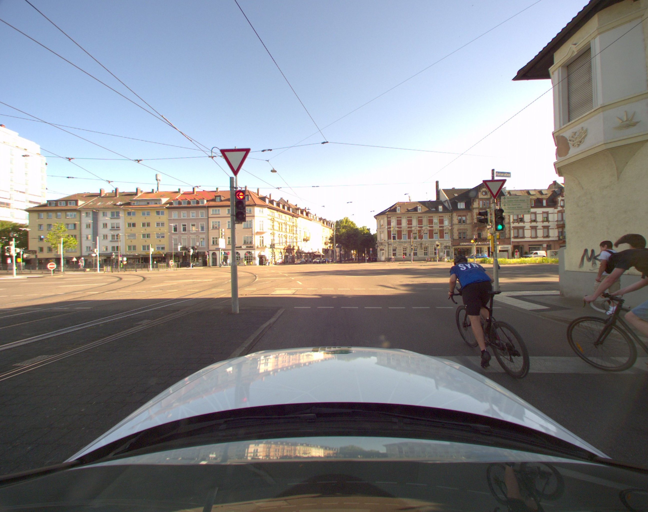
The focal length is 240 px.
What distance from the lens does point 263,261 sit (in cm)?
5656

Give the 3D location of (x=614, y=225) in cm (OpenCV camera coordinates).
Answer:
(736, -74, 623)

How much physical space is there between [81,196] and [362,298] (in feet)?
291

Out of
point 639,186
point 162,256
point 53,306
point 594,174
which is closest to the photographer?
point 639,186

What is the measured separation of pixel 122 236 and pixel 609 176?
77.5m

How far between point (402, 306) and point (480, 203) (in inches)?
2402

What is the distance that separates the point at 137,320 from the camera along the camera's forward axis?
5.69m

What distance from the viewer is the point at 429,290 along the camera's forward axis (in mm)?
10154

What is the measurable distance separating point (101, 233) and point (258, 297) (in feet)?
239

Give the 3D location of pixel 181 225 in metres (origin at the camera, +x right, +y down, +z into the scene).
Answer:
(-35.55, -7.00, 58.54)

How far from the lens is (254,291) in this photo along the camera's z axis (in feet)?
33.5

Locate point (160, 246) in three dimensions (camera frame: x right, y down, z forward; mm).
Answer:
(-40618, -1828, 58530)

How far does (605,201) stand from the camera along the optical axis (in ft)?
21.1

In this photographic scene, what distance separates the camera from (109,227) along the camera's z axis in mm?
58558

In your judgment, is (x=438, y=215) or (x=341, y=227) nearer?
(x=438, y=215)

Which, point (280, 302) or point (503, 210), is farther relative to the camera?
point (503, 210)

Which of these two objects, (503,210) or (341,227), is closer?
(503,210)

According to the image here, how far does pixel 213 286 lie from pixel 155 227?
59.2 metres

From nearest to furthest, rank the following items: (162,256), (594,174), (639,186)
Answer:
1. (639,186)
2. (594,174)
3. (162,256)

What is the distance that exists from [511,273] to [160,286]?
22427mm

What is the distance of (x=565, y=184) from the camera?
24.6 feet

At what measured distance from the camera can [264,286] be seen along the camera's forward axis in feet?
38.8

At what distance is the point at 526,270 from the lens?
1976 cm
